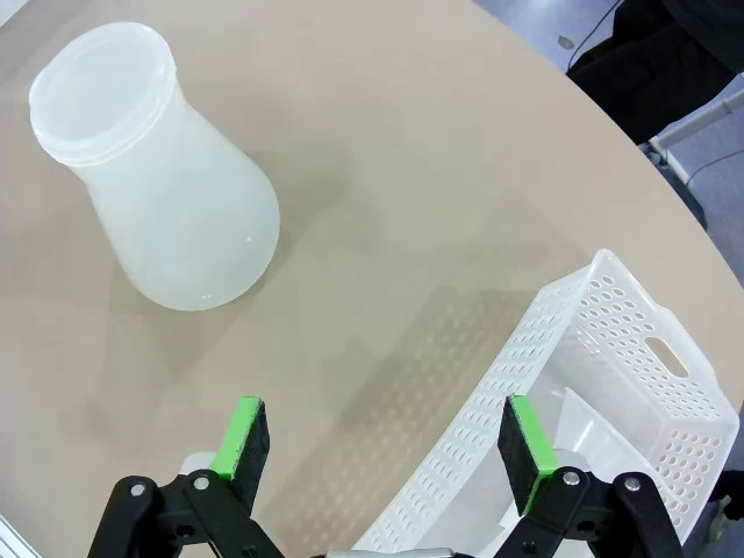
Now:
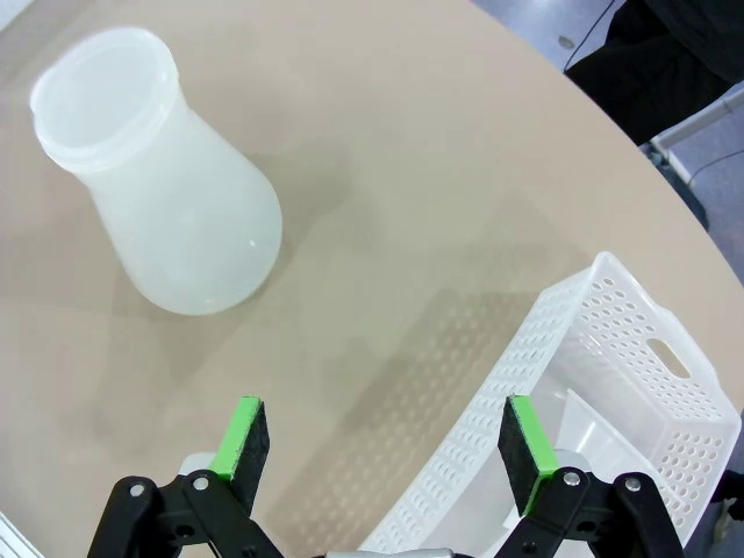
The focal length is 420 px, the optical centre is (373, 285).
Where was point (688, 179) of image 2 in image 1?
[687, 179]
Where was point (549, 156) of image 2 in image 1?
[547, 154]
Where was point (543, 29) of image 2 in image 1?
[543, 29]
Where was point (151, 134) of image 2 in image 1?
[148, 127]
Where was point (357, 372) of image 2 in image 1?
[354, 369]
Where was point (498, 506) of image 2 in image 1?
[494, 504]
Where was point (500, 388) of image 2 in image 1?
[498, 386]
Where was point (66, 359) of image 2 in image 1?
[63, 356]
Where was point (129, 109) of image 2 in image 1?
[126, 103]
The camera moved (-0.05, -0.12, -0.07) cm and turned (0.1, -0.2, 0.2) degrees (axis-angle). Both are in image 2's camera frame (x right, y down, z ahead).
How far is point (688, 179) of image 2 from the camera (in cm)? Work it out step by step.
In image 1: (687, 179)
Lens distortion: too large to triangulate
Estimated depth ~ 143.6 cm
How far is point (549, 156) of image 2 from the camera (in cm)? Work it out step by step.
In image 1: (547, 154)
Lens distortion: too large to triangulate
Estimated depth ~ 30.6 cm
